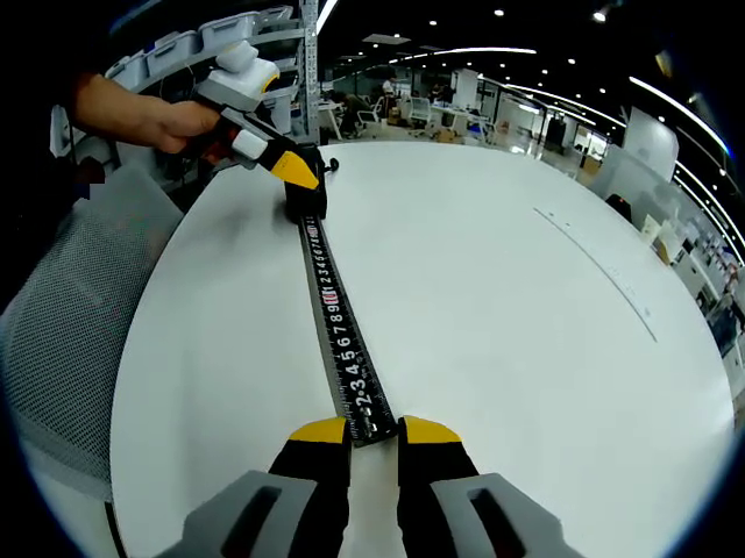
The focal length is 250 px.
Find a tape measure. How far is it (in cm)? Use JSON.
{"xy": [361, 400], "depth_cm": 11.6}
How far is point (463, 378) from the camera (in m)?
0.144
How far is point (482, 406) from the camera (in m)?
0.131
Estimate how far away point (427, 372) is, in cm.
14.7
